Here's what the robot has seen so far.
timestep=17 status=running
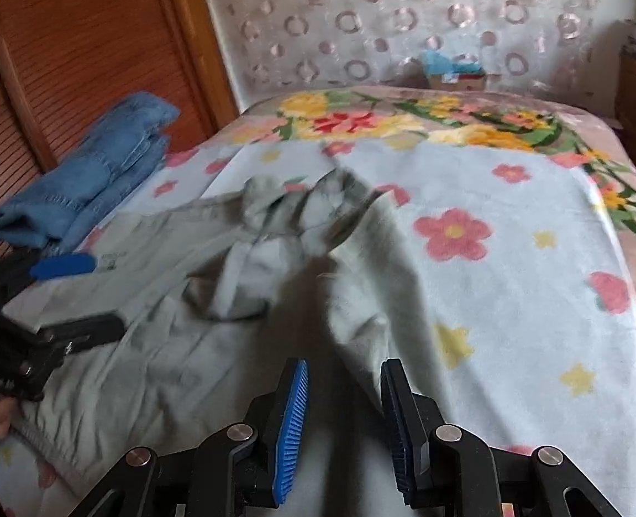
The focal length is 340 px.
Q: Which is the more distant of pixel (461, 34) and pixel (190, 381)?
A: pixel (461, 34)
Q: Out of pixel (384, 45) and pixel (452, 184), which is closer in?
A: pixel (452, 184)
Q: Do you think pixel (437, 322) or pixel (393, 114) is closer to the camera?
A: pixel (437, 322)
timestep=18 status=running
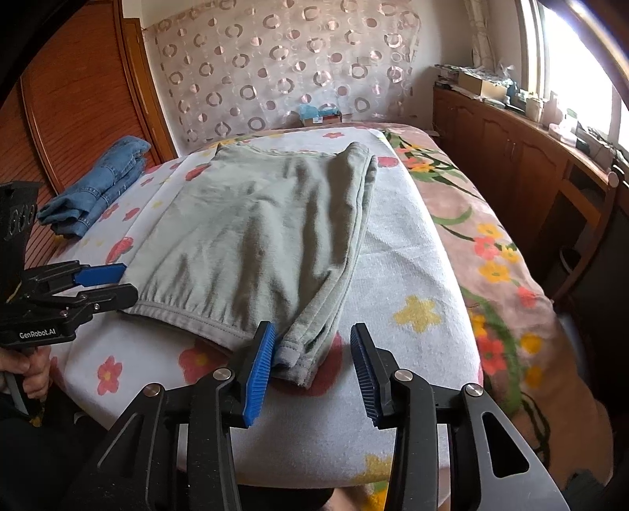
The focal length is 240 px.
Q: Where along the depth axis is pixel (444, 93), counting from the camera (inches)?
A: 53.5
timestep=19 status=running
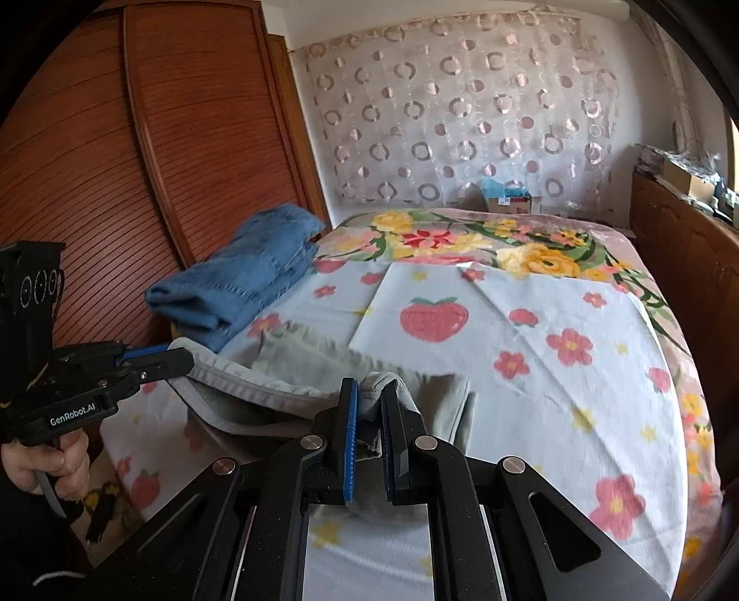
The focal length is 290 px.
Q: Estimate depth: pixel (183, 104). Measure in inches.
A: 24.4
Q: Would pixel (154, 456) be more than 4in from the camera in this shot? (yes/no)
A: Yes
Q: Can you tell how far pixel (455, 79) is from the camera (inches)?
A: 51.2
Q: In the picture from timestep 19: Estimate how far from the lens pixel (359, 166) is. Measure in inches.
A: 77.0
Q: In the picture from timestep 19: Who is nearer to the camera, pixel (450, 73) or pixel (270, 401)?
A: pixel (270, 401)
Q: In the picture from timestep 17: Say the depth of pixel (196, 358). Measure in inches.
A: 10.0
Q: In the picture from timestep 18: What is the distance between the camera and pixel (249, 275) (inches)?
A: 5.9
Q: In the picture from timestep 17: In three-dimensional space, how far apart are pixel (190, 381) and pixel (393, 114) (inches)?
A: 46.0
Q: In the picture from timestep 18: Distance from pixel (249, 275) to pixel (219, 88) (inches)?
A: 88.4
